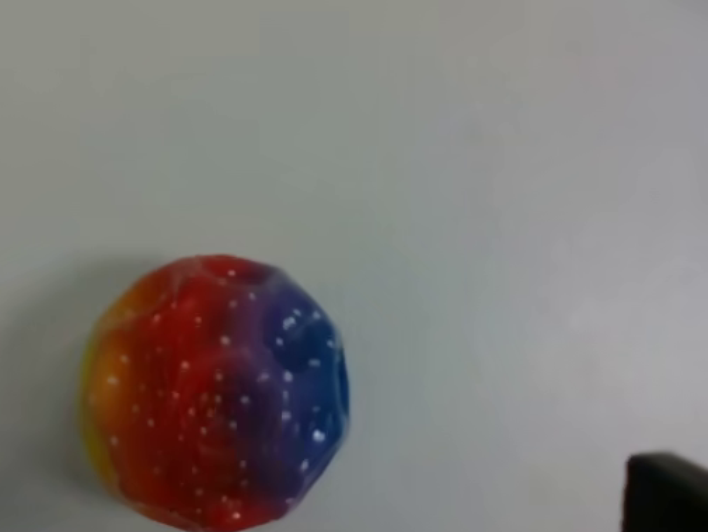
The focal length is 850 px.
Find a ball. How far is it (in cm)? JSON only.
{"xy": [215, 393], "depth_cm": 16.2}
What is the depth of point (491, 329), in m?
0.24
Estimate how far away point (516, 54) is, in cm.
24.4
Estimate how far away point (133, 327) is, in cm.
17.5
